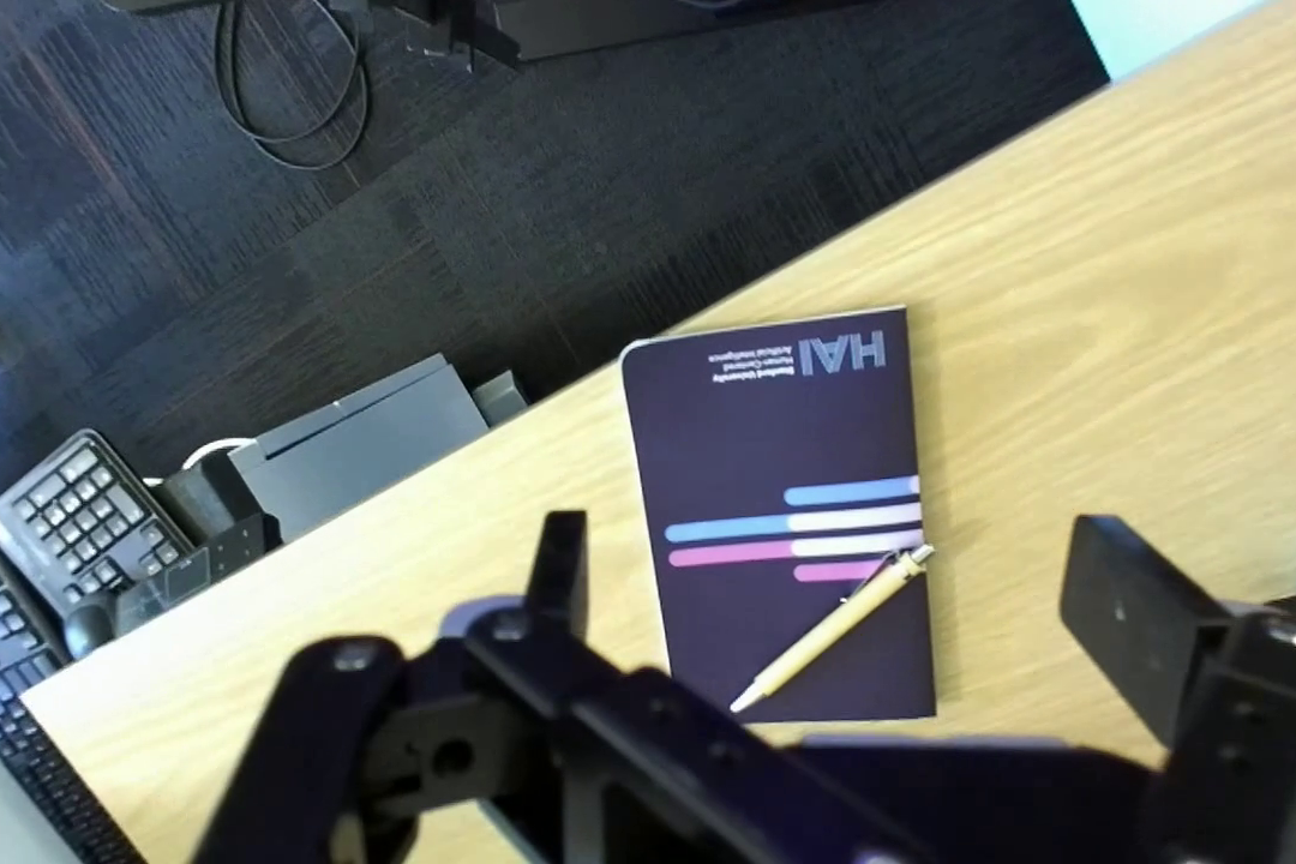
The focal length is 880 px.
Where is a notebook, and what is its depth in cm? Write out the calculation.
Pixel: (751, 444)
Endpoints: (650, 538), (921, 511)
Apparent size = sqrt((921 - 650)**2 + (538 - 511)**2) = 272 px
Actual size ~ 13.5 cm
Depth = focal length * actual size / apparent size = 880 * 13.5 / 272 = 43.7 cm
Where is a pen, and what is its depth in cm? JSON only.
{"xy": [832, 629], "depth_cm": 44.7}
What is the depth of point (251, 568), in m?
0.511
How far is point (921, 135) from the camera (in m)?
1.135
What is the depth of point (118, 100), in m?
1.296
